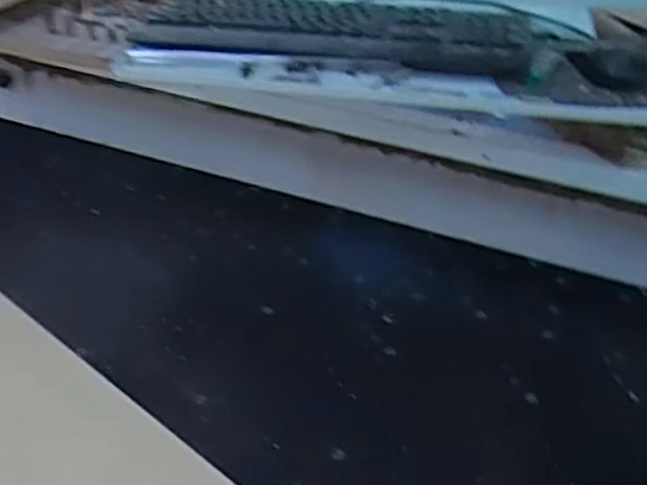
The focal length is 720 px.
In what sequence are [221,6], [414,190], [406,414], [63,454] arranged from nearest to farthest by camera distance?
[63,454] < [406,414] < [221,6] < [414,190]

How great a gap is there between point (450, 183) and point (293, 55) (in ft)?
1.653

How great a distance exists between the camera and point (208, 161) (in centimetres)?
140.1

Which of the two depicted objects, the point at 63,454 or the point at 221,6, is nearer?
the point at 63,454

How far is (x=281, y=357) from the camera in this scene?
0.734 m

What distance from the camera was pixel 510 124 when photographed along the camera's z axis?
857mm

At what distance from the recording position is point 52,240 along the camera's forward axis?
34.08 inches

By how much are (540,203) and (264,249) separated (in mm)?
510

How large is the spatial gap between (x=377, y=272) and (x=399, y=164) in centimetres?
43.4

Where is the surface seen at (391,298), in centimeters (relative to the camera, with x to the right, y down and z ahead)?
(7.7, 6.4, 82.1)

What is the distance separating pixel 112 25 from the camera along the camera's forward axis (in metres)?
0.985

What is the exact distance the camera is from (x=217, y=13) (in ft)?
2.830

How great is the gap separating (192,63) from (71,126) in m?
0.721

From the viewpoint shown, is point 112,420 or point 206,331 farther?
point 206,331

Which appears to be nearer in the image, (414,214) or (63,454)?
(63,454)

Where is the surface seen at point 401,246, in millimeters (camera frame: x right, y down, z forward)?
(96, 5, 898)

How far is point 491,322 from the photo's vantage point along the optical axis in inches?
31.06

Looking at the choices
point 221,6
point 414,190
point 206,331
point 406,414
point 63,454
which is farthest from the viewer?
point 414,190

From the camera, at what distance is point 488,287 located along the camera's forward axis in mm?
840

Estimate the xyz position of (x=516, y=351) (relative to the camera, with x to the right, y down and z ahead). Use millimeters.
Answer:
(198, 112, 755)

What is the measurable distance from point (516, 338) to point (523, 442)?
5.57 inches

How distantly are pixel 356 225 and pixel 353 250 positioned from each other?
2.14 inches

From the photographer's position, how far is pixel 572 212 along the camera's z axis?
1138 millimetres
